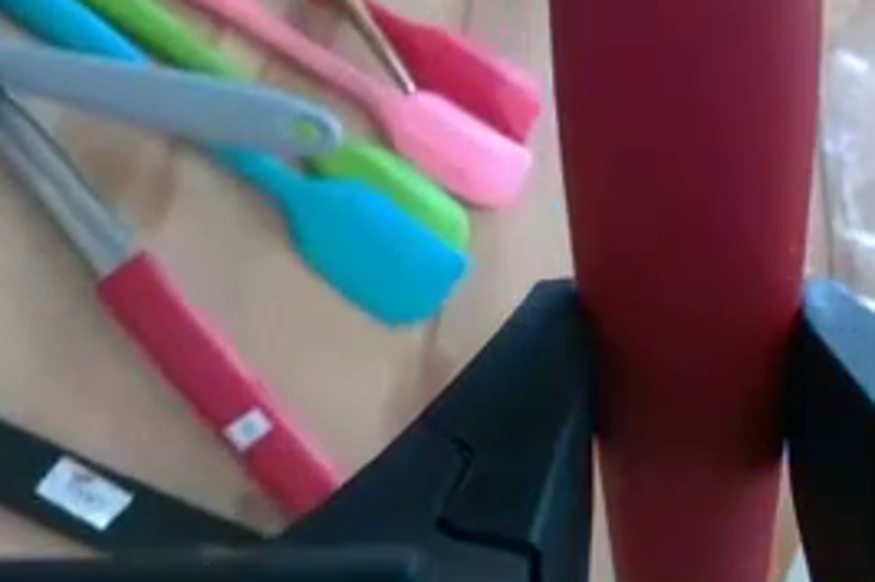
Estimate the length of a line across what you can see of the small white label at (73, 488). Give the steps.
True size ≈ 2.5 cm
Endpoints: (46, 472), (120, 515)
Size in pixels = √((120 − 46)² + (515 − 472)²) = 86 px
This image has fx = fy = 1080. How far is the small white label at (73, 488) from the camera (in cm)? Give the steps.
Distance from the camera = focal length × true size ÷ size in pixels = 1080 × 2.5 ÷ 86 = 31.4 cm
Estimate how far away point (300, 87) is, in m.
0.423
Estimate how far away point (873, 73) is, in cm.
61.4
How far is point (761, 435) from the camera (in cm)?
9.9
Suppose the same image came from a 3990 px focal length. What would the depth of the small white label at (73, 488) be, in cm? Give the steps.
Distance from the camera = focal length × true size ÷ size in pixels = 3990 × 2.5 ÷ 86 = 116.0 cm
